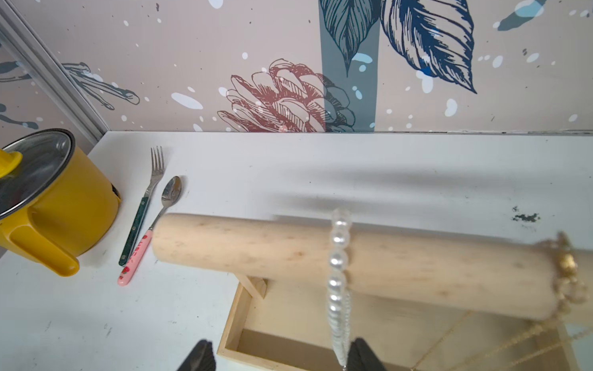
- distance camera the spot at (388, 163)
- 42 centimetres
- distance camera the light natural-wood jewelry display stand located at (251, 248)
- 9 centimetres
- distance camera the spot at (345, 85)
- 46 centimetres
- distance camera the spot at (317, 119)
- 51 centimetres
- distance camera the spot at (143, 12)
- 43 centimetres
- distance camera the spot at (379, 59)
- 42 centimetres
